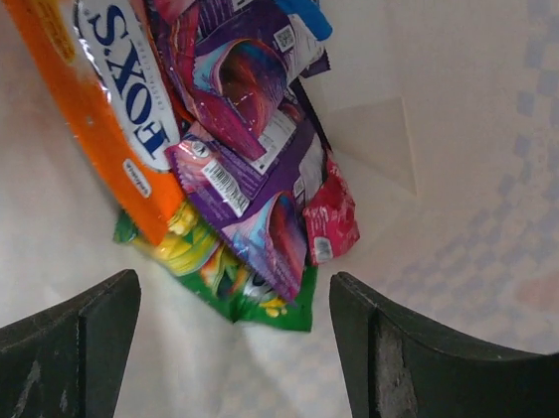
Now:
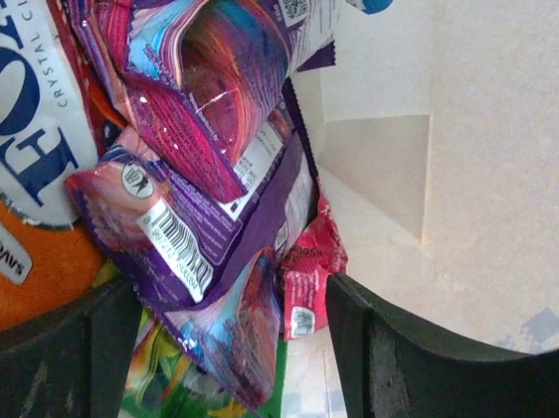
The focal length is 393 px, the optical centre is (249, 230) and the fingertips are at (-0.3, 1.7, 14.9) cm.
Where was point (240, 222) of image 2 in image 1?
[266, 175]
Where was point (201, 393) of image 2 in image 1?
[255, 296]
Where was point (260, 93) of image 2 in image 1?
[270, 93]
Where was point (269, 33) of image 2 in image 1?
[271, 57]
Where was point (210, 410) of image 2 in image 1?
[261, 303]
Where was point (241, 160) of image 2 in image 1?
[264, 137]
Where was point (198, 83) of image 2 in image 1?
[232, 92]
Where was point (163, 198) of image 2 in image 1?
[215, 159]
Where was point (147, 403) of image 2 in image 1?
[220, 295]
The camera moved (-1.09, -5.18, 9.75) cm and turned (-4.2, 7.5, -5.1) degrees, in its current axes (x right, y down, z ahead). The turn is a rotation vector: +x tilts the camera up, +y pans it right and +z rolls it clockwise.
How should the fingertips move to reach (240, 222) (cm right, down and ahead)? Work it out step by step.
Same point in image 1: (266, 175)
Lens distortion: small
Corrected for the turn = (266, 175) rotated by (4.2, -7.5, 5.1) degrees = (221, 145)
Shift in y = 145 - 222 = -77 px
Pixels from centre = 145 - 230 = -85 px
Depth = (focal length * move down - pixels from centre * move ahead) / shift = (393 * (-5.18) - (-85) * 9.75) / (-77) = (-2035.74 - (-828.75)) / (-77) = -1206.99 / (-77) = 15.7 cm
Right of the camera = (x - centre x) * depth / focal length = (240 - 249) * 15.7 / 393 = -0.4 cm
Down from the camera = (y - centre y) * depth / focal length = (222 - 230) * 15.7 / 393 = -0.3 cm
Offset = (right, down, depth) - fingertips = (-0.4, -0.3, 15.7) - (-0.3, 1.7, 14.9) = (-0.1, -2.0, 0.8) cm
If I closed now, would that point be between the fingertips? no
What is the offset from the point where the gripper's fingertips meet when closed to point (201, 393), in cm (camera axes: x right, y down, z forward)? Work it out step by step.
Same point in image 1: (255, 296)
Lens distortion: small
Corrected for the turn = (255, 296) rotated by (4.2, -7.5, 5.1) degrees = (199, 265)
Shift in y = 265 - 393 = -128 px
Pixels from centre = 265 - 230 = 35 px
Depth = (focal length * move down - pixels from centre * move ahead) / shift = (393 * (-5.18) - 35 * 9.75) / (-128) = (-2035.74 - 341.25) / (-128) = -2376.99 / (-128) = 18.6 cm
Right of the camera = (x - centre x) * depth / focal length = (201 - 249) * 18.6 / 393 = -2.3 cm
Down from the camera = (y - centre y) * depth / focal length = (393 - 230) * 18.6 / 393 = 7.7 cm
Offset = (right, down, depth) - fingertips = (-2.3, 7.7, 18.6) - (-0.3, 1.7, 14.9) = (-2.0, 6.0, 3.7) cm
If I closed now, would that point be between the fingertips? no
